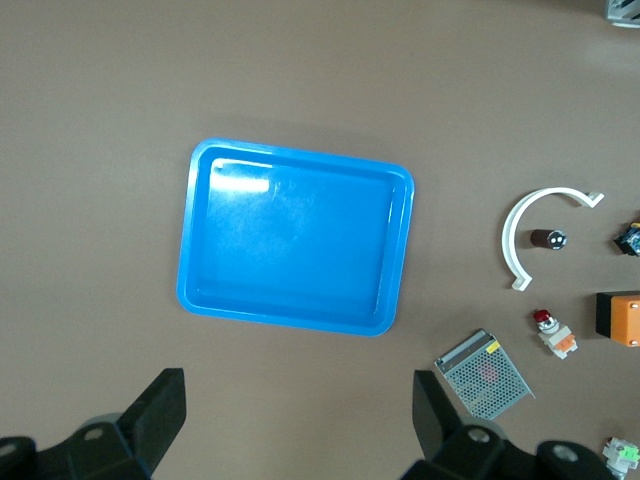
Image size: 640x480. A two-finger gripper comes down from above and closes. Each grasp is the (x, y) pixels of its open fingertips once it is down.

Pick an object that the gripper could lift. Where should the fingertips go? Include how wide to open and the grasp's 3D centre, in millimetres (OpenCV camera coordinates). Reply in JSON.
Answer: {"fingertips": [[543, 254], [548, 223]], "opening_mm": 49, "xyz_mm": [348, -8, 603]}

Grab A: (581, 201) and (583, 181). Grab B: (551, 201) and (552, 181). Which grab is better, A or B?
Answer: B

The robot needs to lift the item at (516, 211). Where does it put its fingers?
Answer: [[500, 206], [523, 222]]

